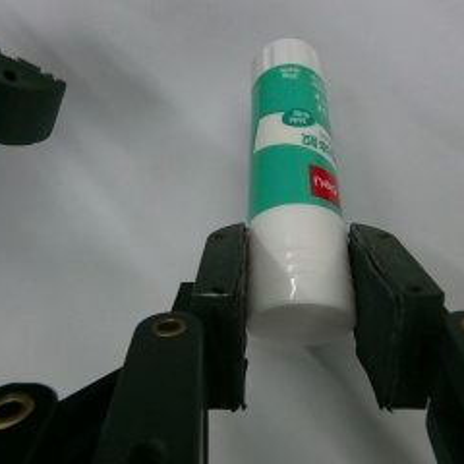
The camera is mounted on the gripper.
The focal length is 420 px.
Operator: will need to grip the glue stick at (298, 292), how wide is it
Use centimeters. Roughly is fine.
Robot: 2 cm
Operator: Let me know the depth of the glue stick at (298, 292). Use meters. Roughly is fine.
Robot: 0.08 m
